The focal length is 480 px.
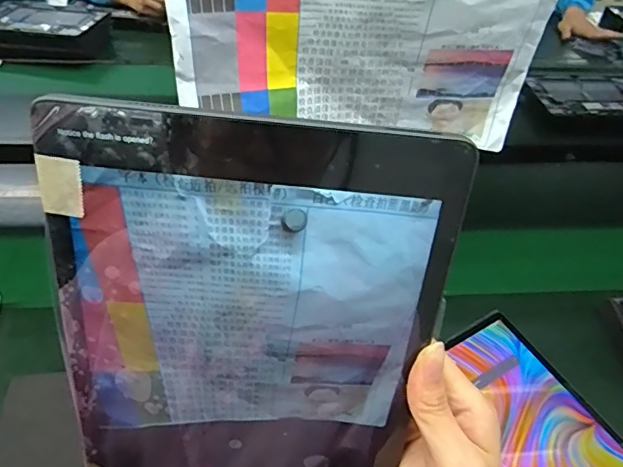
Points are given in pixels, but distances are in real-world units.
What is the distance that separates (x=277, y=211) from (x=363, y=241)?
1.47 inches

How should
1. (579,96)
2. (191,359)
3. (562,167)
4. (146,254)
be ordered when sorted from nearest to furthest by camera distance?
(146,254)
(191,359)
(562,167)
(579,96)

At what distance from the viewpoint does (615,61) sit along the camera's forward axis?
3.998 ft

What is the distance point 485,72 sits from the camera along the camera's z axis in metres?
0.416

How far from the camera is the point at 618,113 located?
3.312 feet

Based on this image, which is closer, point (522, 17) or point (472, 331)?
point (522, 17)

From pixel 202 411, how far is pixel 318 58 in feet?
0.950

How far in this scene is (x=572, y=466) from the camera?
525 mm

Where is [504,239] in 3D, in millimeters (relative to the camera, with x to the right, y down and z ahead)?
(300, 10, 754)

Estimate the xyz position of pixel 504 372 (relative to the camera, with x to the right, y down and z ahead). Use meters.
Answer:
(0.238, 0.171, 0.599)

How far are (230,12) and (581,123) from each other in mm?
875

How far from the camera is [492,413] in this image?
0.227 meters

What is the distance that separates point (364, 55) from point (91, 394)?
0.317 metres

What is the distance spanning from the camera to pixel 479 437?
0.720ft

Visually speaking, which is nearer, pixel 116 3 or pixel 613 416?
pixel 613 416

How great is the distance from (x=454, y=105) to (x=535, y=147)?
0.569 meters

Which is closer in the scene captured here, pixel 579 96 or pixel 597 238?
pixel 597 238

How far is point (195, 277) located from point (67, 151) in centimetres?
7.2

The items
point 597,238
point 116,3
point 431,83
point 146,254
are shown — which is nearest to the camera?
point 146,254

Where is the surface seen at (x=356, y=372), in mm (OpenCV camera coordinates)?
(21, 67, 231)

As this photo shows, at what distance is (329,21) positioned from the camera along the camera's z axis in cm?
37.7

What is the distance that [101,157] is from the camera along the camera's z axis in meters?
0.188

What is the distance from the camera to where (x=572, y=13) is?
1.294 m
